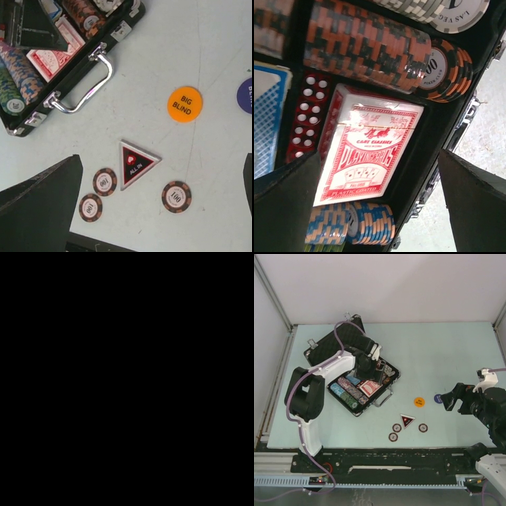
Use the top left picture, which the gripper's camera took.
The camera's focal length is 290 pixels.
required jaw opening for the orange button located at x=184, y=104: 4.8 cm
